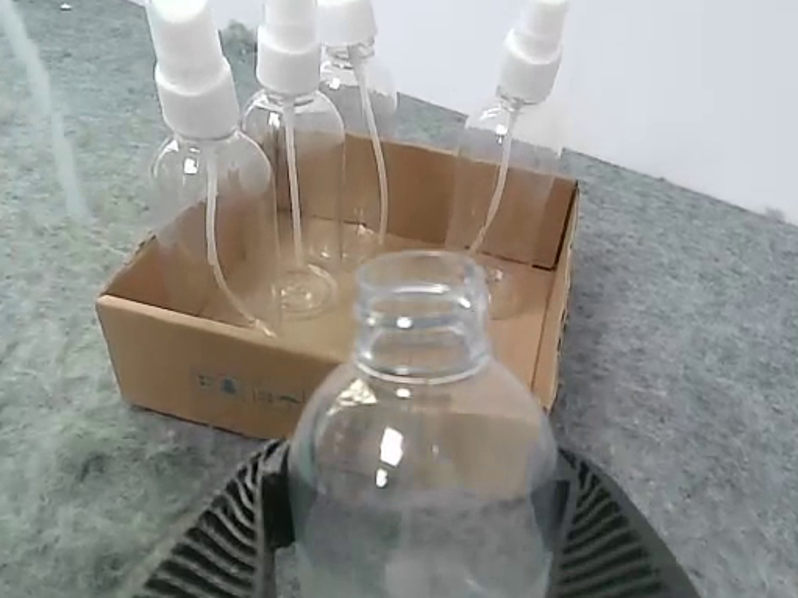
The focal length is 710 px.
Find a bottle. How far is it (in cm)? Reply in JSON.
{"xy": [420, 461], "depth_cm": 10.9}
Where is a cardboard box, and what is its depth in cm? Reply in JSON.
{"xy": [185, 364], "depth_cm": 26.3}
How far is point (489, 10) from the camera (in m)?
0.459
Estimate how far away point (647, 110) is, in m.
0.442
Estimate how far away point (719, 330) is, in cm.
37.3
